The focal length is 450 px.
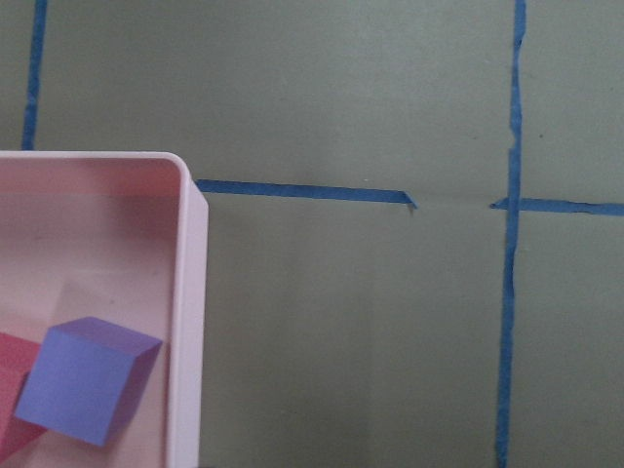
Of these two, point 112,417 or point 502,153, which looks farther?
point 502,153

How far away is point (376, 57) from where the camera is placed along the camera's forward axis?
0.379m

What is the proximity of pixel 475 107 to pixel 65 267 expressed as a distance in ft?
1.178

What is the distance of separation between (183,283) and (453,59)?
286 mm

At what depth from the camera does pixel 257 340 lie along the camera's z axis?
0.367m

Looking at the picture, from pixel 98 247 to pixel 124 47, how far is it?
16.5cm

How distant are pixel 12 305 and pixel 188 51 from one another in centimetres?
24.8

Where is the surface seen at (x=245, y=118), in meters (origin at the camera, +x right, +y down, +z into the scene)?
(-0.056, -0.094, 0.373)

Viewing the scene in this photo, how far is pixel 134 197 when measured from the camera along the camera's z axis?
0.361m

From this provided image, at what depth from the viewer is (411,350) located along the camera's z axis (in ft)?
1.218

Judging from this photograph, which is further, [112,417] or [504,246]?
[504,246]

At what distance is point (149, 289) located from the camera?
35.9 centimetres

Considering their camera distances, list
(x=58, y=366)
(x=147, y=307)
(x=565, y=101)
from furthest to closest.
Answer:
(x=565, y=101) > (x=147, y=307) > (x=58, y=366)

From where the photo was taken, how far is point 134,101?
1.211 ft

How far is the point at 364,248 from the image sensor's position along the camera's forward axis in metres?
0.373

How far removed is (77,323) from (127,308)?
0.047m

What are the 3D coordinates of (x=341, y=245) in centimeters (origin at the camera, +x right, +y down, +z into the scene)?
(2.4, 1.0, 37.2)

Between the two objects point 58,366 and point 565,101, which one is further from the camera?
point 565,101

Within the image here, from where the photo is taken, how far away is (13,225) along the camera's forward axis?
1.171 feet

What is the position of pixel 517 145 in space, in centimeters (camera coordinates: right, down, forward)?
(17.2, -7.3, 38.1)

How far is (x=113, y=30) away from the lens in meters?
0.371

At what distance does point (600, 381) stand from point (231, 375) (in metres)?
0.307

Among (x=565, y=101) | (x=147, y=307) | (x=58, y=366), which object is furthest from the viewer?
(x=565, y=101)
